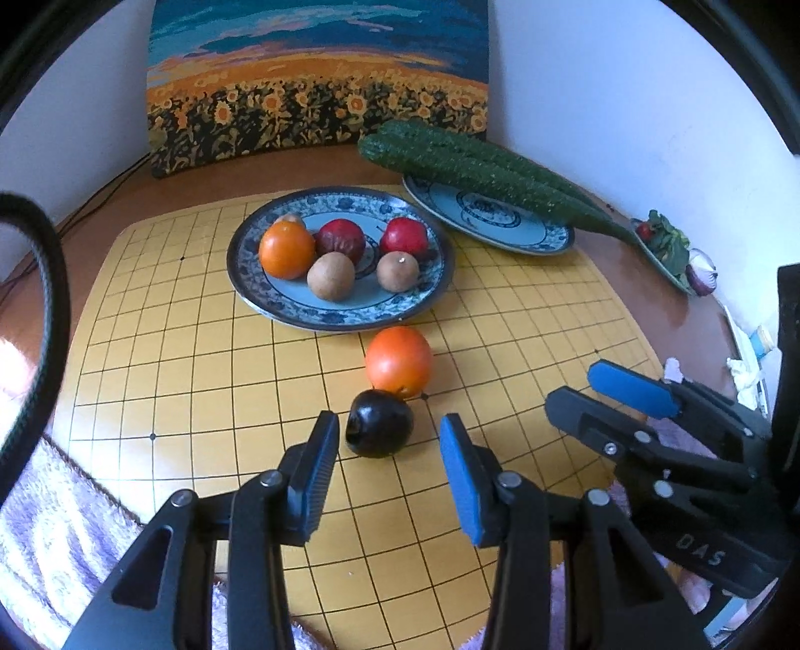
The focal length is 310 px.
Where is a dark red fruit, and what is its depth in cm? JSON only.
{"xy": [340, 235], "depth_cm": 16.4}
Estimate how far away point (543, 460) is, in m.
0.13
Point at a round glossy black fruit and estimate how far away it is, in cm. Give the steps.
Pixel: (379, 429)
Edges: (348, 418), (411, 431)
Apparent size = √((411 - 348)² + (431 - 418)²) = 64 px
Real size ≈ 2.5 cm
Depth = focal length · real size / apparent size = 310 · 2.5 / 64 = 12.1 cm
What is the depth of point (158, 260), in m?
0.18
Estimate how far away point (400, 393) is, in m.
0.13
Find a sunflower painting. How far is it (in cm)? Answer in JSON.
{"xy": [326, 95], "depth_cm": 28.7}
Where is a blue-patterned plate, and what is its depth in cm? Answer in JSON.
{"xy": [287, 301], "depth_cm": 16.4}
